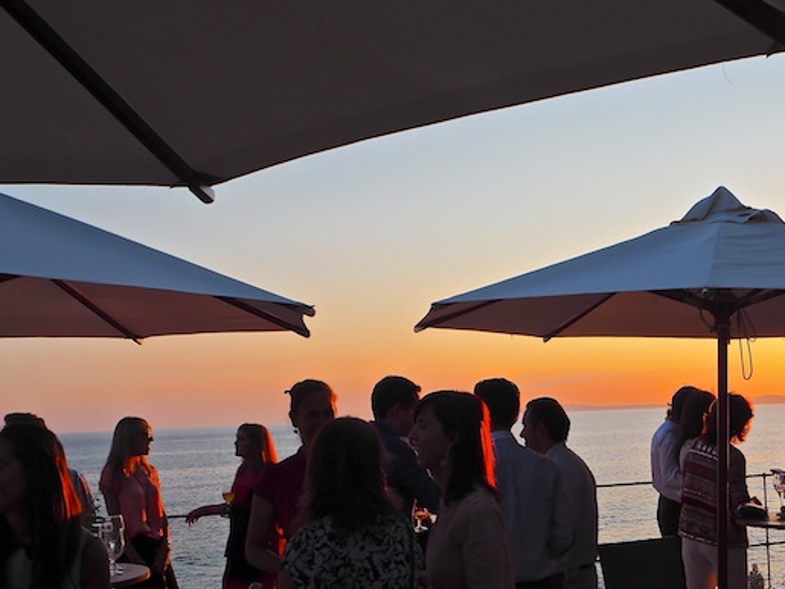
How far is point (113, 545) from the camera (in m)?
3.92
